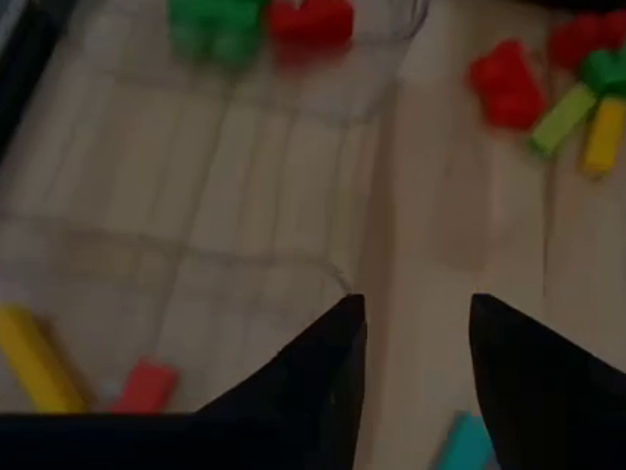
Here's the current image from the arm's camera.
With two side-by-side cameras at this spot, which would have the bigger pixel offset between views: the chunky green block near (x=622, y=75) or the yellow block near (x=34, y=360)?
[A] the yellow block
[B] the chunky green block

[A]

If you spun the picture half a turn, which of the chunky green block near (x=622, y=75) or the yellow block near (x=34, y=360) would sit lower in the frame?
[A] the yellow block
[B] the chunky green block

[B]

Counting sideways only, which of the yellow block near (x=34, y=360) or the chunky green block near (x=622, y=75) sits farther from the right side of the frame?
[A] the yellow block
[B] the chunky green block

[A]

Does the red block near (x=153, y=378) come before or after the image centre in a right-to-left scan?
[A] before
[B] after

[B]

Which object has less sideways clearance from the picture's left border, the yellow block near (x=34, y=360) or the chunky green block near (x=622, y=75)?
[A] the yellow block
[B] the chunky green block

[A]

Would a small rightward step of the gripper, as seen by the wrist camera, shrink its side-to-side gap to the red block near (x=153, y=378)?
[A] no
[B] yes

[A]

